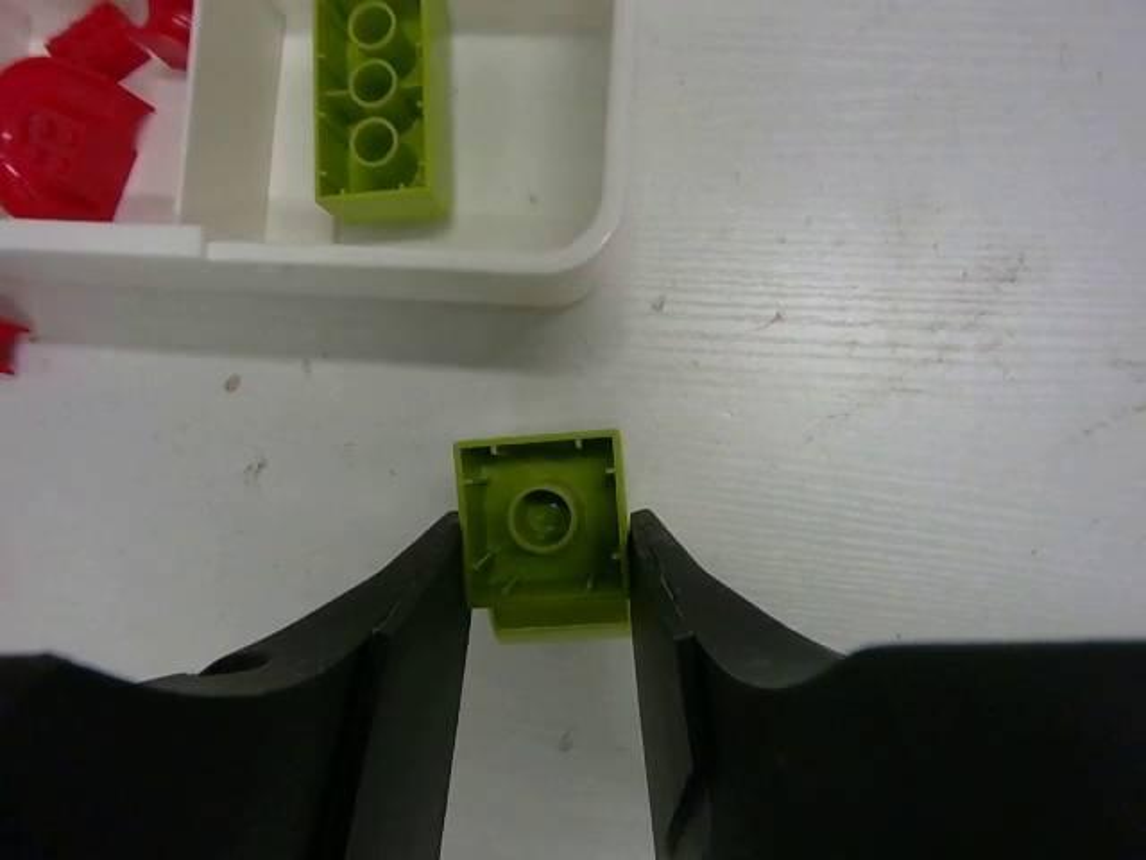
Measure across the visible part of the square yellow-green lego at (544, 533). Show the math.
Real size ≈ 3.9 cm
Opposite edges: (537, 435), (553, 635)
Size in pixels = √((553 - 537)² + (635 - 435)²) = 201 px
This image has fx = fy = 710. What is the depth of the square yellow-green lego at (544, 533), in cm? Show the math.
Depth = focal length × real size / size in pixels = 710 × 3.9 / 201 = 13.8 cm
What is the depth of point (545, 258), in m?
0.140
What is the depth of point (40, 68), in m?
0.196
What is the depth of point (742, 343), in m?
0.194
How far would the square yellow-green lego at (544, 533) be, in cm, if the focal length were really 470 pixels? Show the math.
Depth = focal length × real size / size in pixels = 470 × 3.9 / 201 = 9.1 cm
